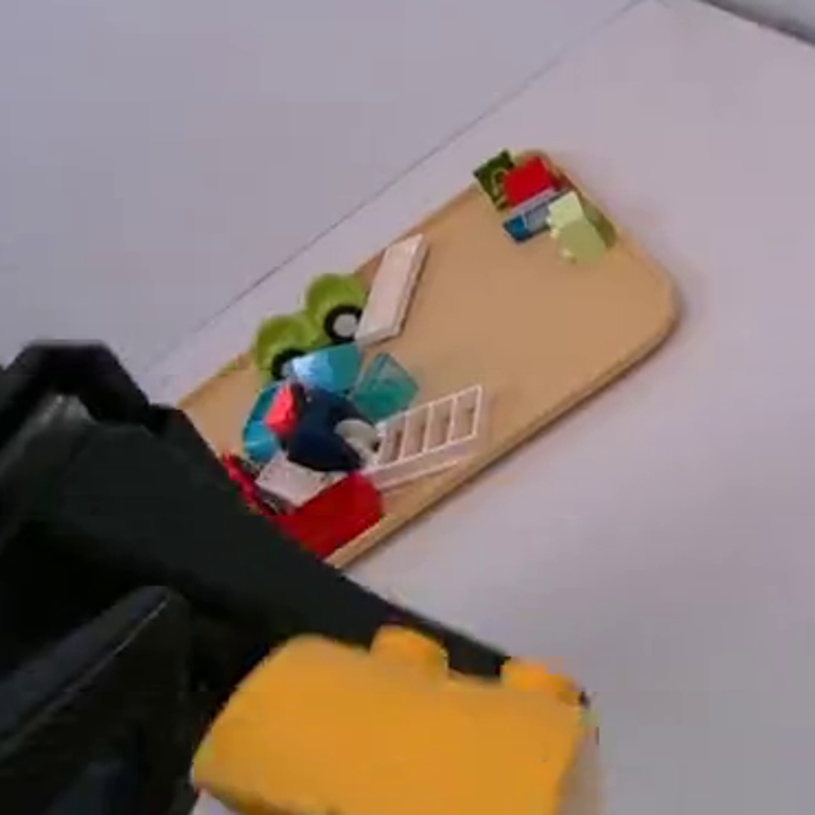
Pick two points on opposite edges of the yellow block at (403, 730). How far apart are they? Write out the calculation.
Physical size ≈ 3.5 cm
Edges: (210, 730), (589, 730)
Size in pixels = 589 - 210 = 379 px
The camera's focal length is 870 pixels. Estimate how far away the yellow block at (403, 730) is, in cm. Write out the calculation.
Depth = focal length × physical size / size in pixels = 870 × 3.5 / 379 = 8.0 cm
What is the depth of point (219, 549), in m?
0.115
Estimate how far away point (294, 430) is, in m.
0.488
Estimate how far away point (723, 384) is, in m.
0.409
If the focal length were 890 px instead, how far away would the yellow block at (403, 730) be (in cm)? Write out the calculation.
Depth = focal length × physical size / size in pixels = 890 × 3.5 / 379 = 8.2 cm
